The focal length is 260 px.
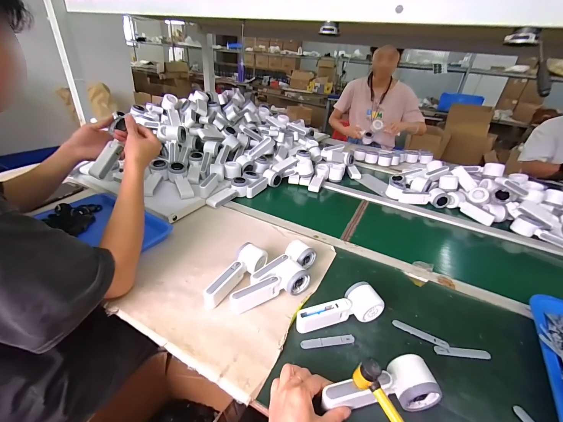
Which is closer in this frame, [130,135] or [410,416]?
[410,416]

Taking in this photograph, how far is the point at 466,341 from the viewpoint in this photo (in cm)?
48.0

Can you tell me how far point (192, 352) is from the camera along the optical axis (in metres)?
0.431

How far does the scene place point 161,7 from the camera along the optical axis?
1061 mm

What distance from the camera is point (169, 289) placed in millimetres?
537

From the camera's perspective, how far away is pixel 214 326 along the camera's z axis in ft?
1.555

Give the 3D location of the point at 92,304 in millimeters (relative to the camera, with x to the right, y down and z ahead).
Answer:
(-318, 158, 441)

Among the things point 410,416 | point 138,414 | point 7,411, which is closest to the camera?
point 410,416

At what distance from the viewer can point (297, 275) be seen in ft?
1.739

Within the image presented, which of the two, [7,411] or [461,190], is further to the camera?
[461,190]

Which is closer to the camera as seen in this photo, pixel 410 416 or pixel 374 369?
pixel 374 369

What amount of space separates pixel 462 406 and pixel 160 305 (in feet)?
1.723

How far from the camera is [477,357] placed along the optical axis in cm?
46.0

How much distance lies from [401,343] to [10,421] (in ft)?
2.249

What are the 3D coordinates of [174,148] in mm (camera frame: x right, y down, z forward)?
(-384, -225, 938)

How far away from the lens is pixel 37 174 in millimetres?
655

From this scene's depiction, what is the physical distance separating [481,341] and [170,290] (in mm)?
605

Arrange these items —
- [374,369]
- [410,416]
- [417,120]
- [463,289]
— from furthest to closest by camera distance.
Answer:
[417,120], [463,289], [410,416], [374,369]

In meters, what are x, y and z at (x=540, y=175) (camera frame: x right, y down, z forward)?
(1.461, -0.202, 1.479)

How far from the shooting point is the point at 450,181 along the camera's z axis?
3.191 ft

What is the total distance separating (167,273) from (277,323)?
269 mm

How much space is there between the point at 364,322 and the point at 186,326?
0.332 m

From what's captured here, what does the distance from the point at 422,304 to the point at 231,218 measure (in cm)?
51.9
